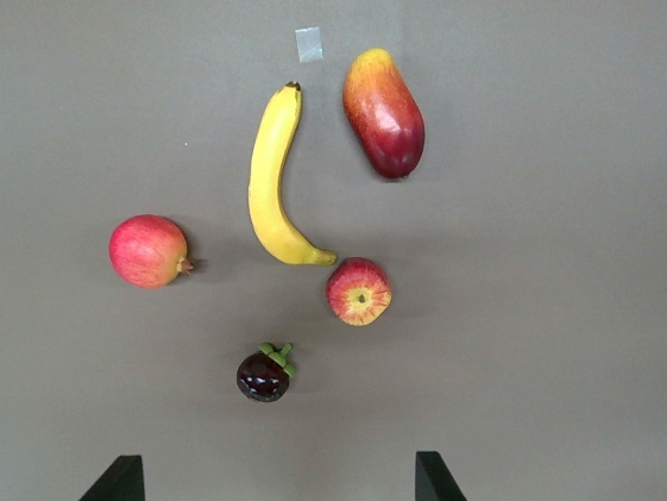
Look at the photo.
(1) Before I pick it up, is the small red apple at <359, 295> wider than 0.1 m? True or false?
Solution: false
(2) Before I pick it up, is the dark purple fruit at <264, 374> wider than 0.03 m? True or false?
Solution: true
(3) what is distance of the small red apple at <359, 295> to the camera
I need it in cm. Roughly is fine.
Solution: ~47 cm
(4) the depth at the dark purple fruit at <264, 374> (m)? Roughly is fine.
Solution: ~0.52 m
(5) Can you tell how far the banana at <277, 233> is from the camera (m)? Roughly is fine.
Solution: ~0.49 m
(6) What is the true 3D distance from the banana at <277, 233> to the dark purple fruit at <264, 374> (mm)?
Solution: ~158 mm
